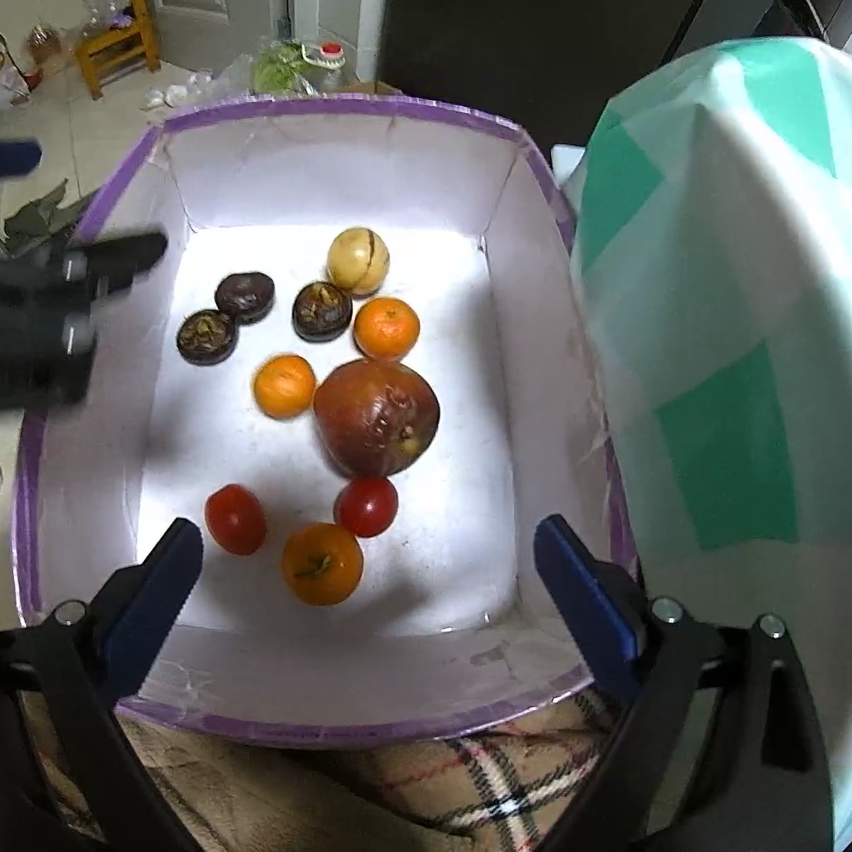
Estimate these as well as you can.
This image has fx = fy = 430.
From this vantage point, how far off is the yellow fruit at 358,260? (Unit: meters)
The yellow fruit at 358,260 sits about 0.255 meters away.

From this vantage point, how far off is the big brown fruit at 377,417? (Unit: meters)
The big brown fruit at 377,417 sits about 0.206 meters away.

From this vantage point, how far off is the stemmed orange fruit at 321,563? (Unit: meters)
The stemmed orange fruit at 321,563 sits about 0.214 meters away.

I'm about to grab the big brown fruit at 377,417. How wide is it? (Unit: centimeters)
About 6.3 centimeters.

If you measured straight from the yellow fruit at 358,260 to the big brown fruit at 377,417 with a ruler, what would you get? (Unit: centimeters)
Roughly 10.8 centimeters in a straight line.

